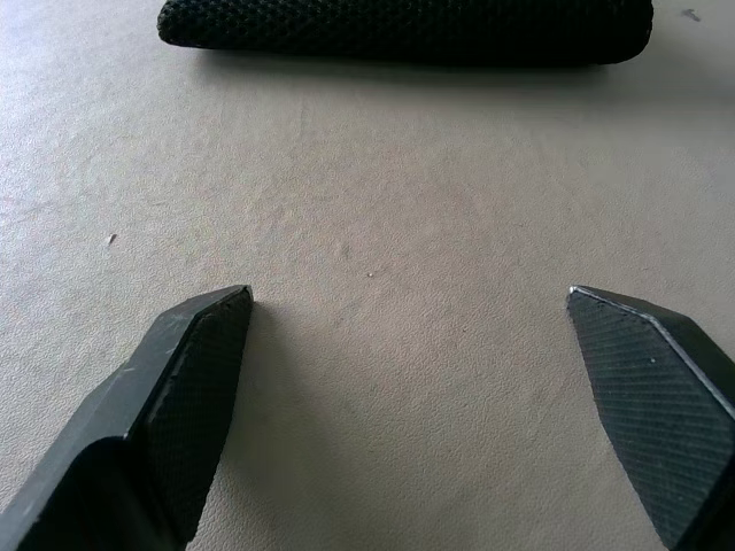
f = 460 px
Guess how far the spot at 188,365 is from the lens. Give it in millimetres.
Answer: 68 millimetres
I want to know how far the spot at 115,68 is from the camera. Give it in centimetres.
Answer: 15.0 centimetres
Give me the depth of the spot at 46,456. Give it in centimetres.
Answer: 5.6 centimetres
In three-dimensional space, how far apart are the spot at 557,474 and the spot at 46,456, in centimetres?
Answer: 8.4 centimetres
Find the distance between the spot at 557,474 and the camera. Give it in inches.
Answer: 3.4 inches
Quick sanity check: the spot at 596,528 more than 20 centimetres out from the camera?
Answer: no
